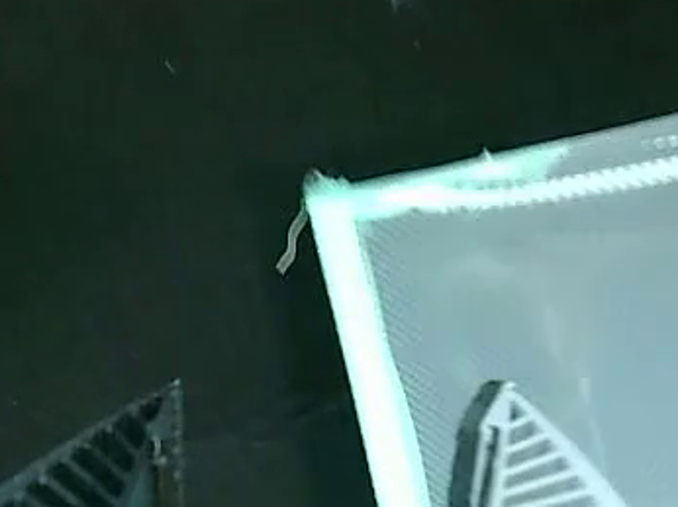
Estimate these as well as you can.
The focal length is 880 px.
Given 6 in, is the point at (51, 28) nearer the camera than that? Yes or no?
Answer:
no
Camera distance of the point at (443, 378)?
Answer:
It's 9.3 in away.
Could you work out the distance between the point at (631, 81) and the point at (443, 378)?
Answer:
I get 3.4 in.
